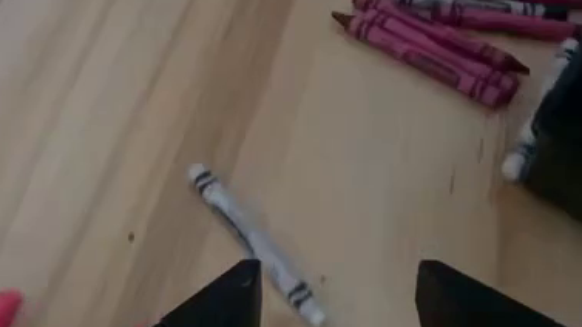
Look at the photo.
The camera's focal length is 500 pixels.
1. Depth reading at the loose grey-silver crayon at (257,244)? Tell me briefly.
Roughly 0.197 m.
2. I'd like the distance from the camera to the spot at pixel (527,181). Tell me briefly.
Close to 0.205 m.
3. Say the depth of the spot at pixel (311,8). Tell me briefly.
About 0.259 m.
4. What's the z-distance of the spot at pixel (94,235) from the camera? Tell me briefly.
Estimated at 0.200 m.
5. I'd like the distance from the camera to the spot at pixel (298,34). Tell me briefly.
Around 0.250 m.
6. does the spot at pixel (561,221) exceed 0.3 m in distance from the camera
no
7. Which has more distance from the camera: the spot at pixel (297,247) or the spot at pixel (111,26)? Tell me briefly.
The spot at pixel (111,26) sits farther back.
